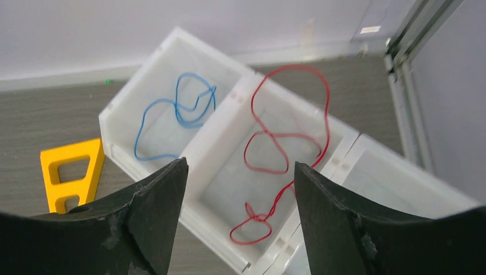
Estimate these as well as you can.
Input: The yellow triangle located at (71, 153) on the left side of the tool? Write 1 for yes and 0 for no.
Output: 1
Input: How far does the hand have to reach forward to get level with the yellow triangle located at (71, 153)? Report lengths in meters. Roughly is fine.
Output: Approximately 0.12 m.
